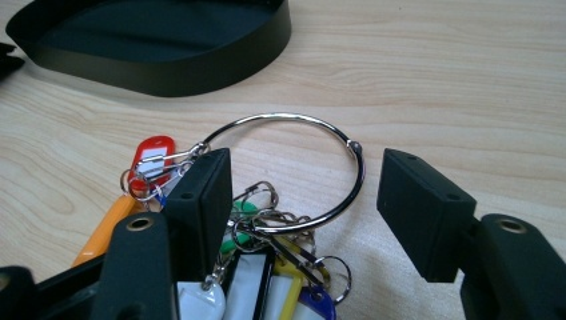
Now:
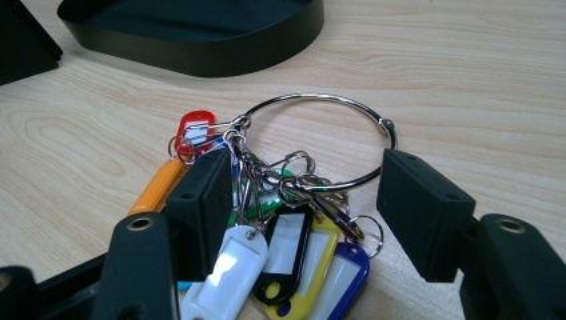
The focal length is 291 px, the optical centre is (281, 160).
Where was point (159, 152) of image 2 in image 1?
[114, 185]
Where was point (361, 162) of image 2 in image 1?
[328, 189]
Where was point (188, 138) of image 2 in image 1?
[142, 171]
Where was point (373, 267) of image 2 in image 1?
[339, 313]
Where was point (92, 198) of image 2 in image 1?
[37, 241]
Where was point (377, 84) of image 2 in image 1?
[345, 100]
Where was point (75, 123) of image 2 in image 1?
[24, 153]
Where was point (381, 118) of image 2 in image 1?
[348, 139]
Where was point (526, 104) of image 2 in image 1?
[497, 119]
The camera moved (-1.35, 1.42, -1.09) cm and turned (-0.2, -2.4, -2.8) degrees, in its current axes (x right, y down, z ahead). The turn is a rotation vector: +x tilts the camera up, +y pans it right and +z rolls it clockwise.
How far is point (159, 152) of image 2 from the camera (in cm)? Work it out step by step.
In image 1: (114, 185)
Lens distortion: small
With the camera's turn undone = (114, 185) rotated by (0.2, 2.4, 2.8) degrees = (129, 176)
Parallax in x = 129 - 159 = -30 px
Pixels from centre = 129 - 281 = -152 px
Depth = (focal length * move right - pixels from centre * move ahead) / parallax = (291 * (-1.35) - (-152) * (-1.09)) / (-30) = (-392.85 - 165.68) / (-30) = -558.53 / (-30) = 18.6 cm
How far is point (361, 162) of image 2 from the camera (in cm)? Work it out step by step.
In image 1: (328, 189)
Lens distortion: small
With the camera's turn undone = (328, 189) rotated by (0.2, 2.4, 2.8) degrees = (339, 191)
Parallax in y = 191 - 162 = 29 px
Pixels from centre = 191 - 160 = 31 px
Depth = (focal length * move down - pixels from centre * move ahead) / parallax = (291 * 1.42 - 31 * (-1.09)) / 29 = (413.22 - (-33.79)) / 29 = 447.01 / 29 = 15.4 cm
